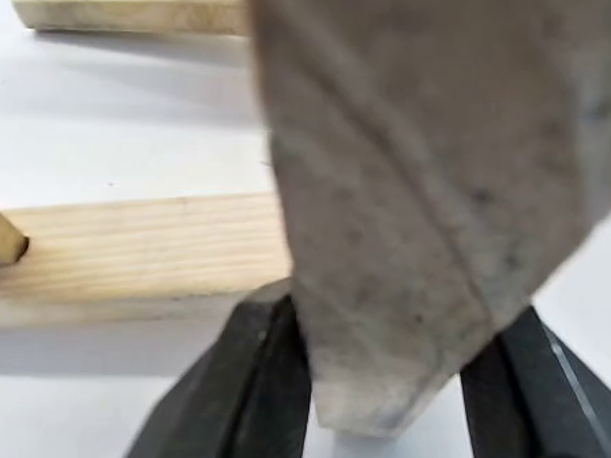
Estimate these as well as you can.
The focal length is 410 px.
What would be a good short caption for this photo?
Gripper above pale wooden strips
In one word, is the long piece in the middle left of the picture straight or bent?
Straight
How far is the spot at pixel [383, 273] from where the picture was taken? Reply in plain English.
59 mm, roughly.
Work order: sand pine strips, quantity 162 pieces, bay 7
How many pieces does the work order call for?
162 pieces
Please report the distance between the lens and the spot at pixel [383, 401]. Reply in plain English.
About 81 mm from the camera.
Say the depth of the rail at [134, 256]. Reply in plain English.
126 mm.
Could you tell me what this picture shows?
A blurry, smudged grey piece and dark gripper parts fill the foreground, with light-coloured wooden pieces lying on a white surface behind them.
